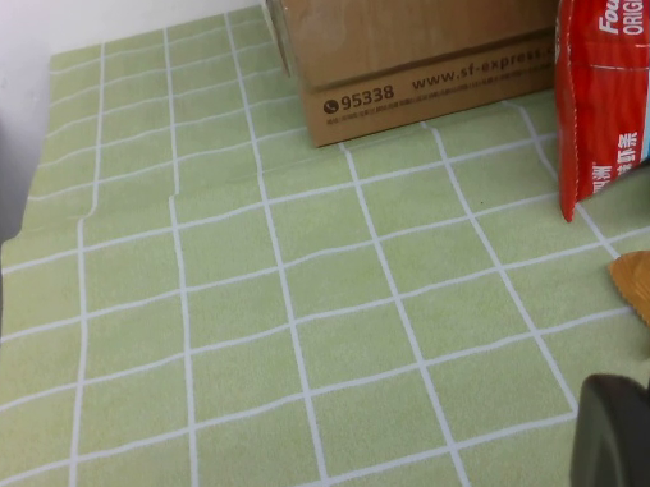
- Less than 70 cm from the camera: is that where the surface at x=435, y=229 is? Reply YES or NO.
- YES.
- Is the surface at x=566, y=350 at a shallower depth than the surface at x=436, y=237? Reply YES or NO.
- YES.
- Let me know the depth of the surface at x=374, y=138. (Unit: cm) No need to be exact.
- About 45 cm.
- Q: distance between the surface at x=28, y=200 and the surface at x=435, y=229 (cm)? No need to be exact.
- About 25 cm.
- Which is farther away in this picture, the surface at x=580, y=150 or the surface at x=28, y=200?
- The surface at x=28, y=200.
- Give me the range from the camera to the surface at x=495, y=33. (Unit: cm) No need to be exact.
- About 41 cm.
